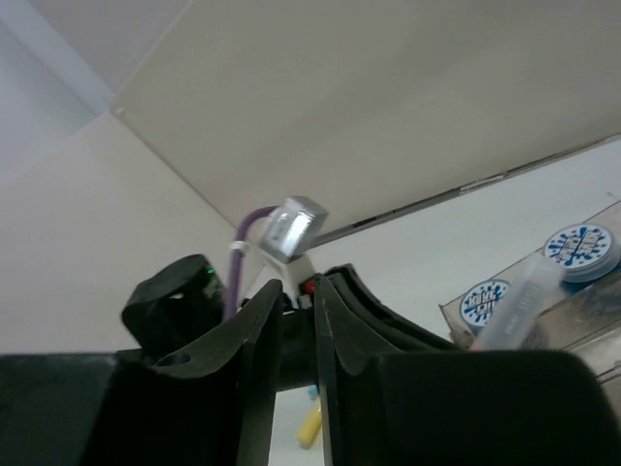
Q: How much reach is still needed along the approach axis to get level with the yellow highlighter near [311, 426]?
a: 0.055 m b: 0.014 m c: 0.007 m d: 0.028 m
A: a
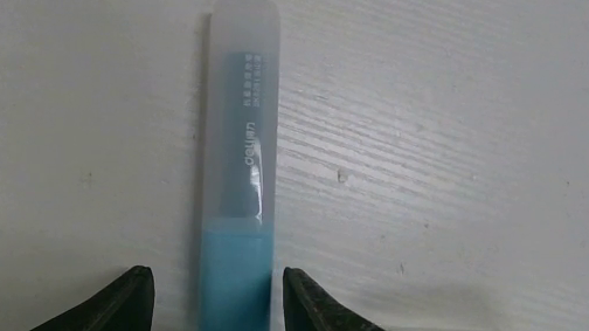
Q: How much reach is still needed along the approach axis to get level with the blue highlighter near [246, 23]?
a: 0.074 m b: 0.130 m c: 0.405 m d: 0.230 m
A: a
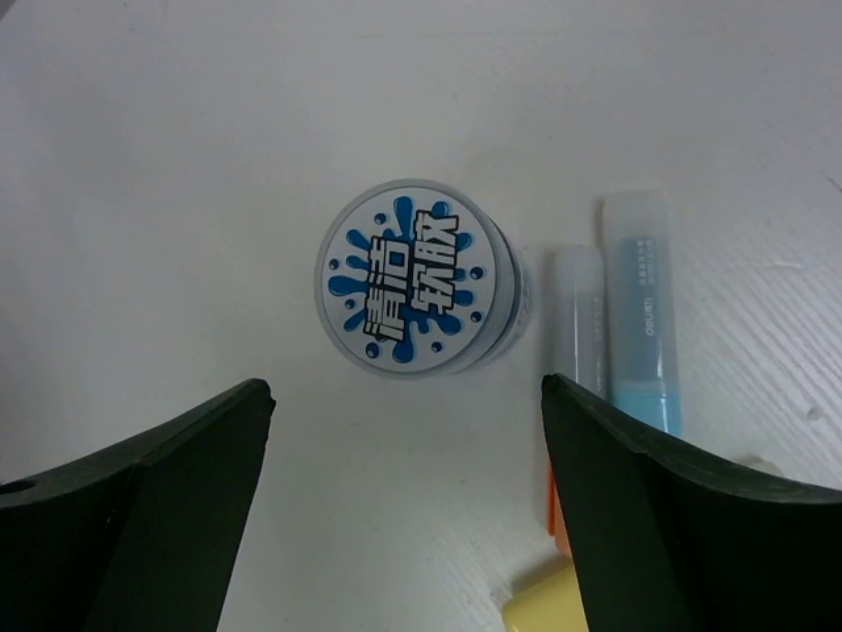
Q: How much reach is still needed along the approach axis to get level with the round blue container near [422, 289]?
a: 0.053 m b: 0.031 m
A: b
